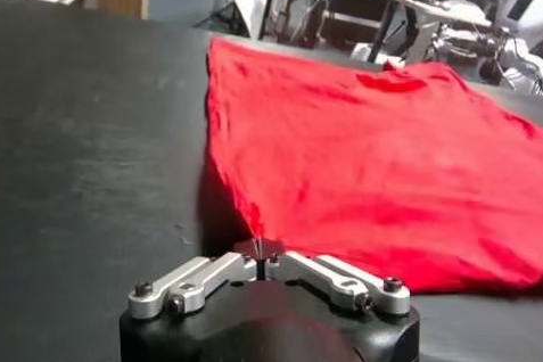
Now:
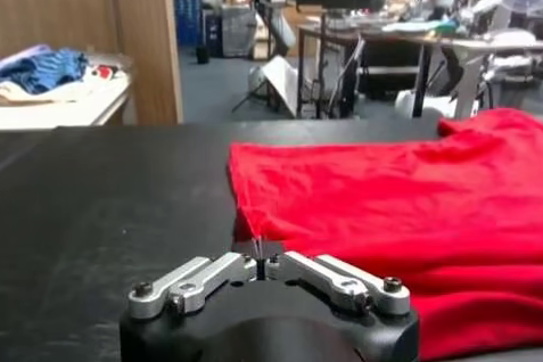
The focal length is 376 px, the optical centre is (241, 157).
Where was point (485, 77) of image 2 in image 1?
[435, 45]
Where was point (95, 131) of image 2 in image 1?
[61, 8]
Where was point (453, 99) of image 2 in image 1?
[403, 60]
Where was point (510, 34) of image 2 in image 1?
[465, 7]
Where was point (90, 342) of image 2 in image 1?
[71, 169]
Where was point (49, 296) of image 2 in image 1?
[32, 134]
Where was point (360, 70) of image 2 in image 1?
[326, 12]
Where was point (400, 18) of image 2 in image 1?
out of view
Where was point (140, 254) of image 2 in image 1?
[111, 118]
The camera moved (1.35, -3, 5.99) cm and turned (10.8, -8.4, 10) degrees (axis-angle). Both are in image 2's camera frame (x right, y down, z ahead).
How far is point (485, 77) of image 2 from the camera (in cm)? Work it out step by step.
In image 1: (435, 45)
Lens distortion: small
Corrected for the turn = (435, 45) rotated by (-10.8, 8.4, -10) degrees = (481, 75)
Disparity in x = 481 - 485 = -4 px, too small to triangulate
Depth by eye ≈ 193.0 cm
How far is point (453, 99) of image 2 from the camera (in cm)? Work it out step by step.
In image 1: (403, 60)
Lens distortion: small
Corrected for the turn = (403, 60) rotated by (-10.8, 8.4, -10) degrees = (451, 96)
Disparity in y = 96 - 99 = -3 px, too small to triangulate
Depth by eye ≈ 261.8 cm
